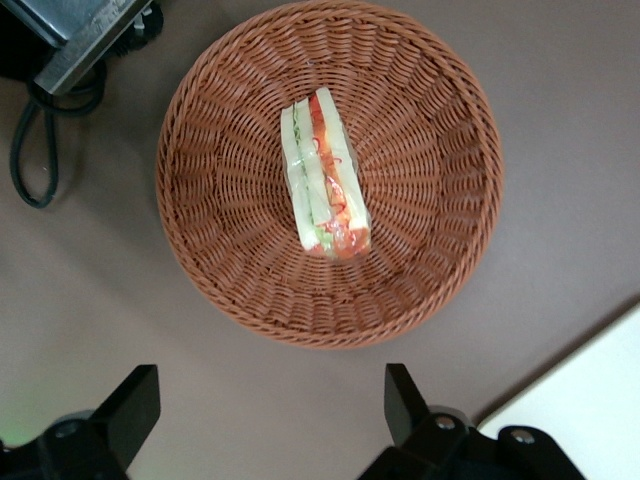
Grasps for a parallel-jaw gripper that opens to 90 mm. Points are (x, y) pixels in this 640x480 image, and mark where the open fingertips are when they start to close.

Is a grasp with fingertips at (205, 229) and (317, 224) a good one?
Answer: No

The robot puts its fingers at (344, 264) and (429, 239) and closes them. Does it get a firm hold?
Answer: No

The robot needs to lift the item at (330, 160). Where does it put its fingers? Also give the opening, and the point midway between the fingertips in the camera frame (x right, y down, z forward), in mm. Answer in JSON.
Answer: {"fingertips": [[285, 212], [368, 181]], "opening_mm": 65, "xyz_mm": [3, -35, 285]}

